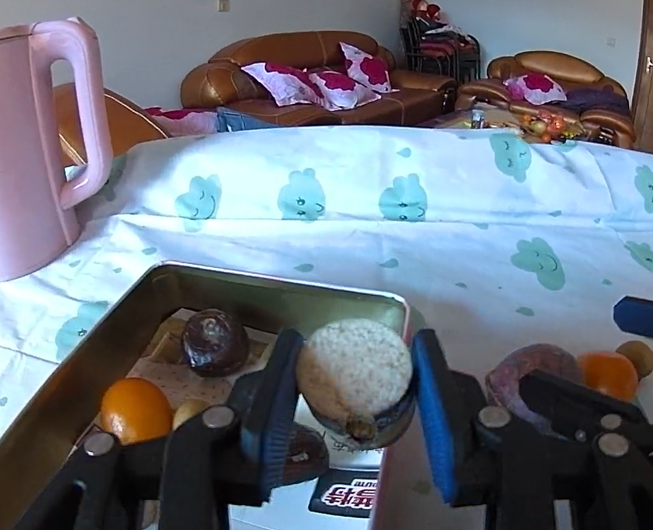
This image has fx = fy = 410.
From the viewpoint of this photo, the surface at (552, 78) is 2.89 meters away.
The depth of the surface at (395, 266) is 0.30 meters.
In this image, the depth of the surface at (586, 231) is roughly 0.33 meters.
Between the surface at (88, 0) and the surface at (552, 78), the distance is 3.59 meters.
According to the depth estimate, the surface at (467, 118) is 1.85 meters from the camera.
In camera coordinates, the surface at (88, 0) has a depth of 1.53 meters.
